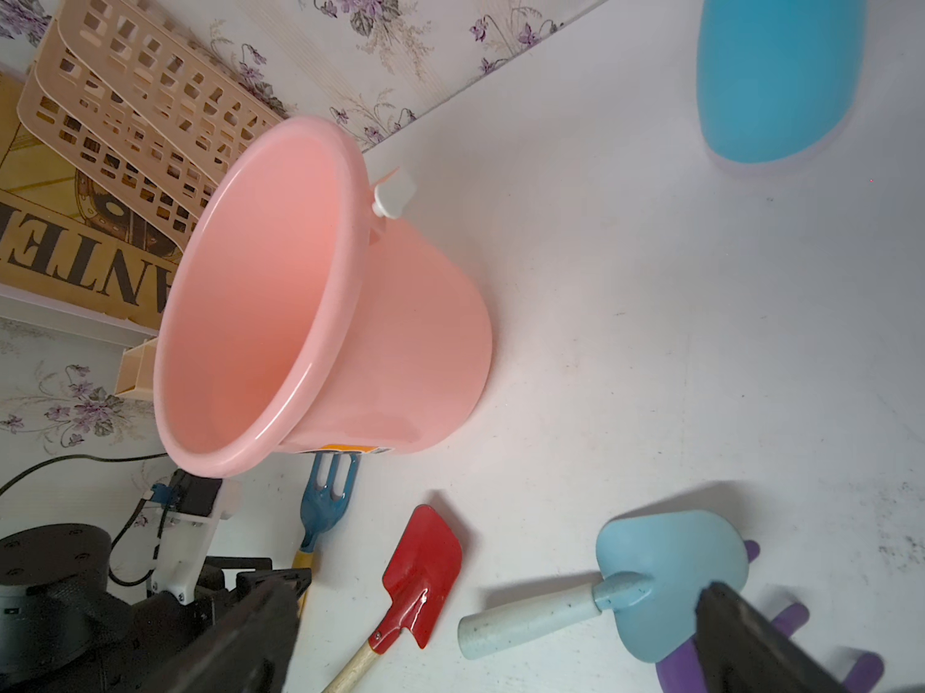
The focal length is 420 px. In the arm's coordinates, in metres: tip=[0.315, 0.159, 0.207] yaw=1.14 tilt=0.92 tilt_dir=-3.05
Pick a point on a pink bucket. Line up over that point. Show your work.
Pink bucket: pixel (324, 340)
Going straight down, the gripper lands at: (663, 543)
Offset right in the image ~ -0.109 m
Offset up in the image ~ 0.090 m
Image right, in the arm's axes = (cos(yaw), sin(yaw)) = (cos(1.14), sin(1.14)) = (0.418, 0.909)
Image up, in the arm's axes = (-sin(yaw), cos(yaw)) = (-0.909, 0.418)
Move = offset right * image right + offset up * image up = -0.109 * (0.418, 0.909) + 0.090 * (-0.909, 0.418) = (-0.127, -0.061) m
Goal = tip + move = (0.315, 0.159) + (-0.127, -0.061) = (0.188, 0.098) m
Length of the move = sqrt((-0.127)**2 + (-0.061)**2) = 0.141 m
Lined up already (within 0.02 m)? 0.141 >= 0.02, so no
